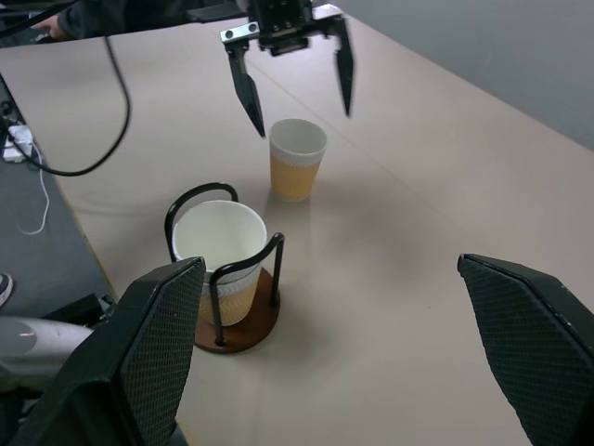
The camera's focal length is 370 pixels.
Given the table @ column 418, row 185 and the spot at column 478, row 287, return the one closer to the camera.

spot at column 478, row 287

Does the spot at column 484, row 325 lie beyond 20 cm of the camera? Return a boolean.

false

